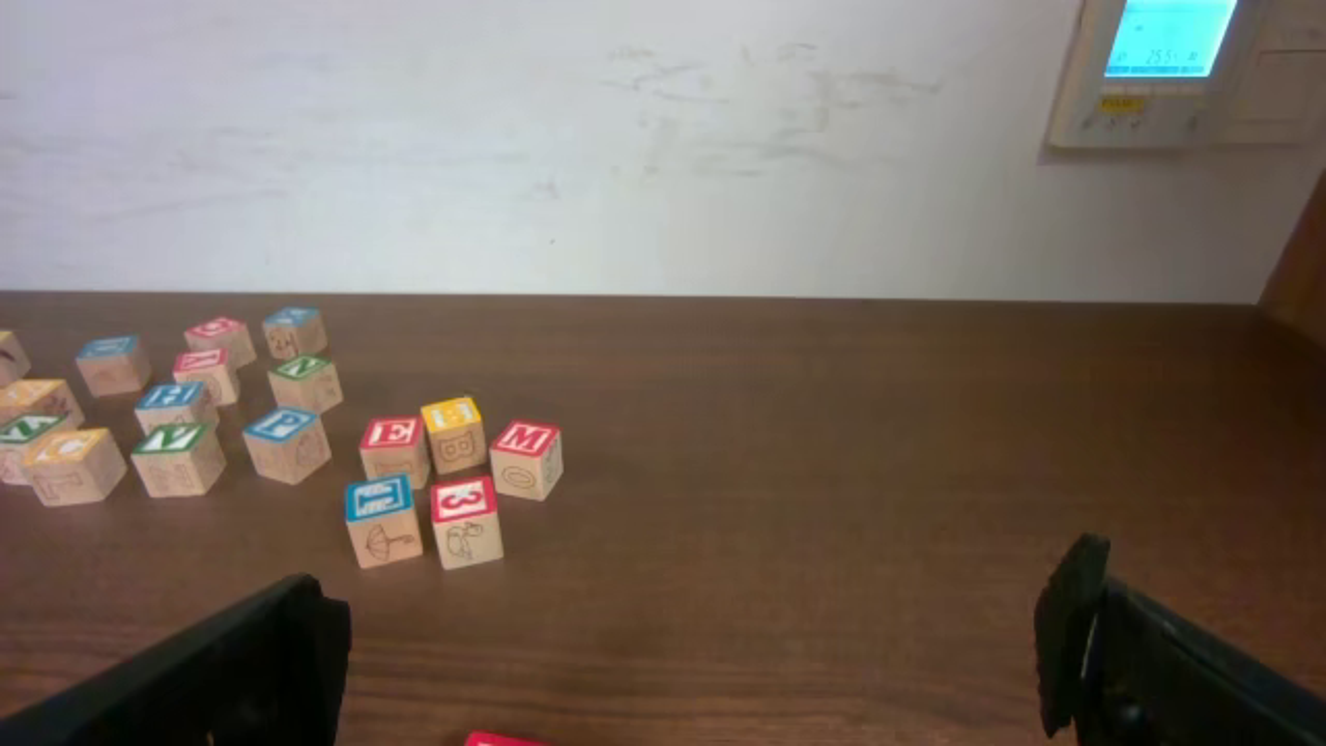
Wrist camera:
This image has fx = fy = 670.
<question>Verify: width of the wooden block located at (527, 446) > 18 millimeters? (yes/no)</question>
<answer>yes</answer>
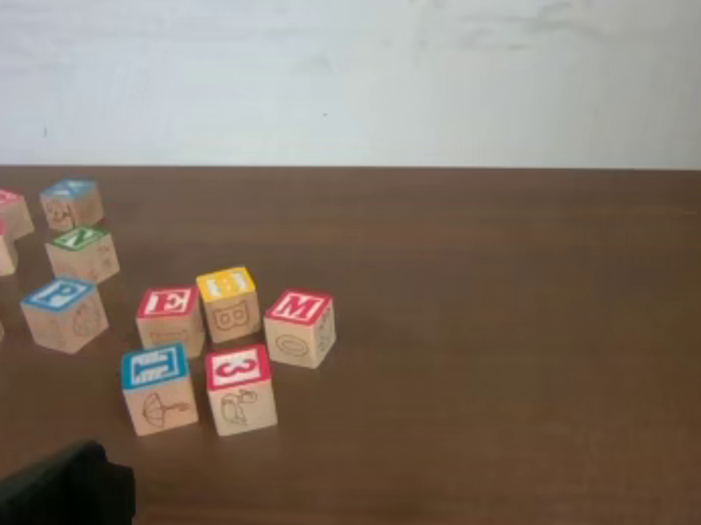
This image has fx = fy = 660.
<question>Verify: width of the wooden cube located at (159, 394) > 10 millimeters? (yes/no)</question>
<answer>yes</answer>
